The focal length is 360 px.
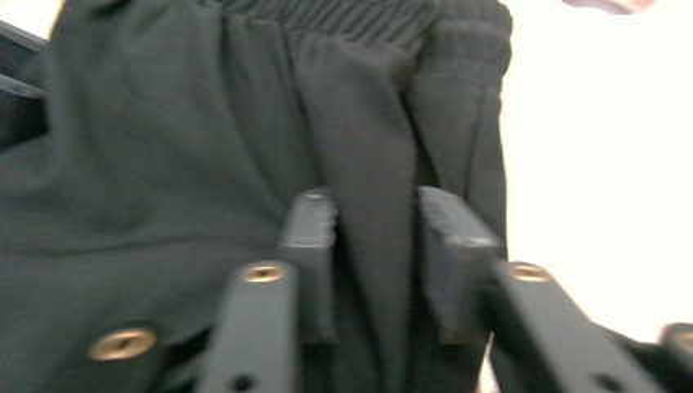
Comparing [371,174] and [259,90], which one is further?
[259,90]

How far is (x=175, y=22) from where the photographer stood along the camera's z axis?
16.8 cm

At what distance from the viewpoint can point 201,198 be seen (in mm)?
124

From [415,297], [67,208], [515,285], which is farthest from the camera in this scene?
[67,208]

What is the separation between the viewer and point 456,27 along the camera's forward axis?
0.129 meters

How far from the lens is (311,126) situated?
0.126 meters

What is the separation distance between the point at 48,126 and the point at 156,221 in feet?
0.226

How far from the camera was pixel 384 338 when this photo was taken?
0.086 metres

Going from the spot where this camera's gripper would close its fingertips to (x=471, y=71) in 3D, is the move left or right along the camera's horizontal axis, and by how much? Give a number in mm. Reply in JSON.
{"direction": "right", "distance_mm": 36}

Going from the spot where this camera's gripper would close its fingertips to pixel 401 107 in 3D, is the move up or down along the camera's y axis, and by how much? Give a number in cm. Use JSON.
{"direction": "up", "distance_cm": 3.6}

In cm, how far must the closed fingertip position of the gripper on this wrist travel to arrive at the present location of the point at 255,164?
4.8

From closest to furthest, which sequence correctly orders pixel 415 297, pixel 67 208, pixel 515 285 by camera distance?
1. pixel 515 285
2. pixel 415 297
3. pixel 67 208

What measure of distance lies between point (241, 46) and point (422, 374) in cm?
14.2

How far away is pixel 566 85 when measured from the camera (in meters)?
0.158

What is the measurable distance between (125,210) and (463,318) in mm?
116

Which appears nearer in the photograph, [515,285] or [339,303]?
[515,285]

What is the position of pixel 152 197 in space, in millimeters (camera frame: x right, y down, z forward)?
(-69, 0, 127)

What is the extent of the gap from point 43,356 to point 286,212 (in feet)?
0.249

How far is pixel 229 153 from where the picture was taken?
0.422 ft

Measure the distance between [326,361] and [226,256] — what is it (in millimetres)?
44

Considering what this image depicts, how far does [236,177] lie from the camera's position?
124mm

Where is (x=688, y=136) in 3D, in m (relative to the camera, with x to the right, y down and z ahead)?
(0.133, -0.023, 0.137)

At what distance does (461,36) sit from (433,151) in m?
0.048

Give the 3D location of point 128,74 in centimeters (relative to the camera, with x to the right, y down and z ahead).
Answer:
(-9.4, -5.3, 15.3)

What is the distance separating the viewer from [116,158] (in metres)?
0.137

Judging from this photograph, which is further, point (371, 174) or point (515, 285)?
point (371, 174)

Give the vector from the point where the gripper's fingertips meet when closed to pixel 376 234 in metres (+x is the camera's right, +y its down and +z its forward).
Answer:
(-0.001, 0.004, -0.018)
